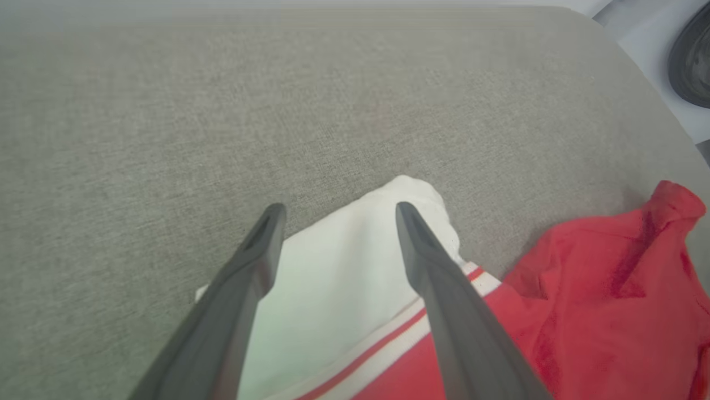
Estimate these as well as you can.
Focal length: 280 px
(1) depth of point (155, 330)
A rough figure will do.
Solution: I'd say 12 cm.
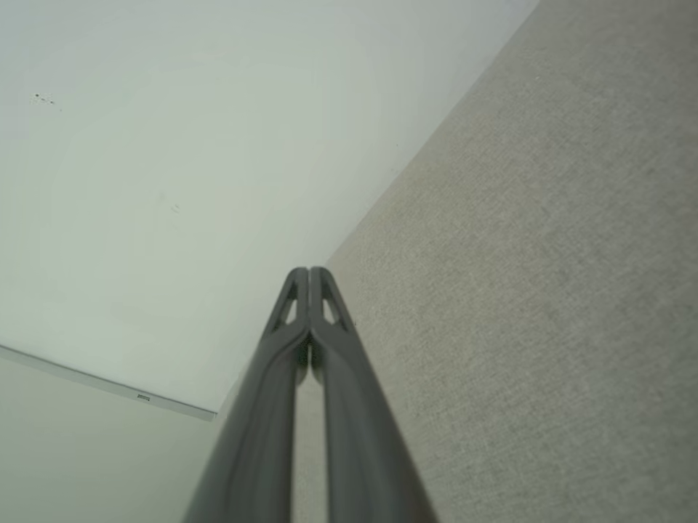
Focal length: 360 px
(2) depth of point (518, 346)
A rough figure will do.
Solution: I'd say 20 cm.
